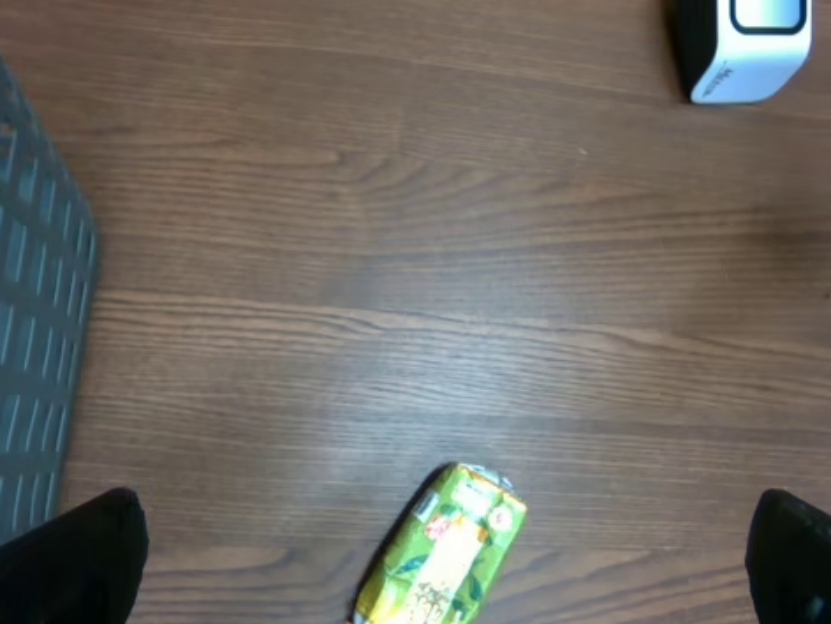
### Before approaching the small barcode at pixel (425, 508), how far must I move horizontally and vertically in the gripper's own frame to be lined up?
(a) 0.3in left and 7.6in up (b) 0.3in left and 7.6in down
(b)

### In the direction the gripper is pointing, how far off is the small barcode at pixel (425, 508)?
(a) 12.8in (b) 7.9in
(b)

